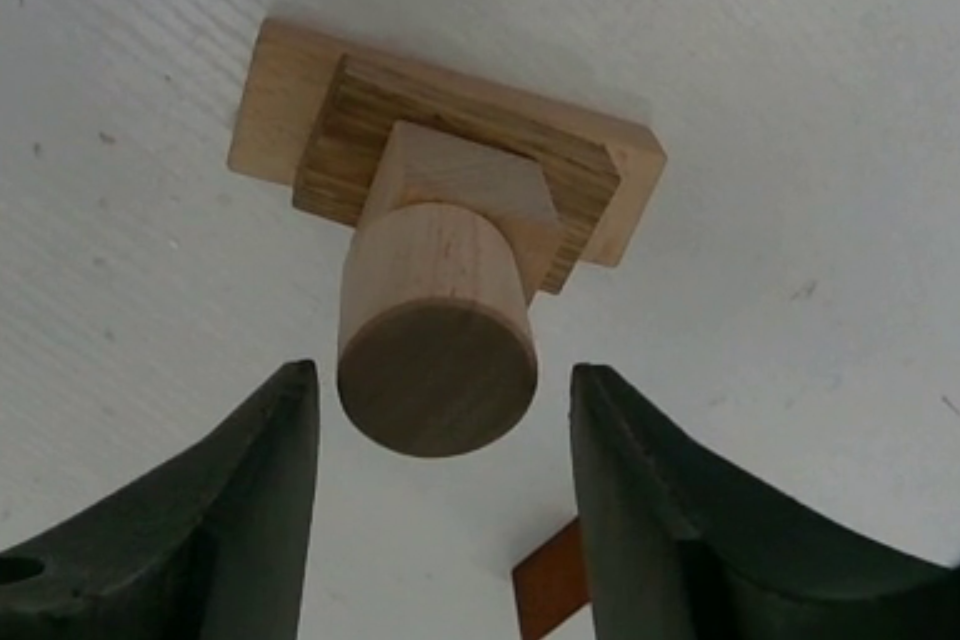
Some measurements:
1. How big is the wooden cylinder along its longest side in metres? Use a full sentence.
The maximum extent of the wooden cylinder is roughly 0.039 meters.
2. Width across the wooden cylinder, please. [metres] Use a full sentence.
Edge to edge, the wooden cylinder spans 0.026 meters.
